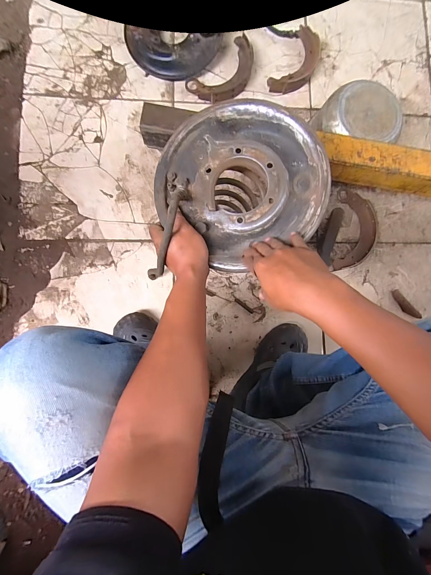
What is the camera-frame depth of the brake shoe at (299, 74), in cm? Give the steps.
Edges: (284, 30), (284, 94)
Physical size across the line of sight ~ 18.6 cm
Apparent size = 94 - 30 = 64 px
Focal length ~ 260 px
Depth = focal length * physical size / apparent size = 260 * 18.6 / 64 = 75.6 cm
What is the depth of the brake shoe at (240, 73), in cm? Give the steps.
Edges: (188, 92), (248, 39)
Physical size across the line of sight ~ 22.9 cm
Apparent size = sqrt((248 - 188)**2 + (92 - 39)**2) = 80 px
Depth = focal length * physical size / apparent size = 260 * 22.9 / 80 = 74.4 cm
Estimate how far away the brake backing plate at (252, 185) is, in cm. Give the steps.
Edges: (153, 185), (331, 185)
Physical size across the line of sight ~ 27.7 cm
Apparent size = 331 - 153 = 178 px
Depth = focal length * physical size / apparent size = 260 * 27.7 / 178 = 40.5 cm
